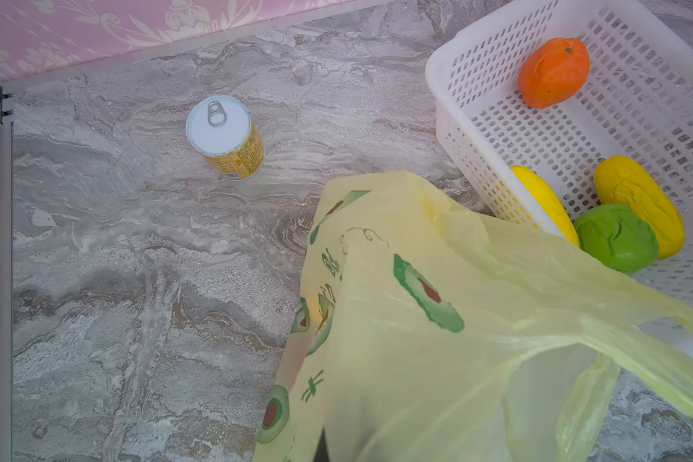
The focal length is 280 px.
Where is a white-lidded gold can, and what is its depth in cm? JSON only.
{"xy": [222, 131], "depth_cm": 32.3}
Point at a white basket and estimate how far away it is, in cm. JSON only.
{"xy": [655, 109], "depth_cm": 33.7}
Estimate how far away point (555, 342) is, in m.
0.10
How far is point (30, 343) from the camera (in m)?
0.32
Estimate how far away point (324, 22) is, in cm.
44.0
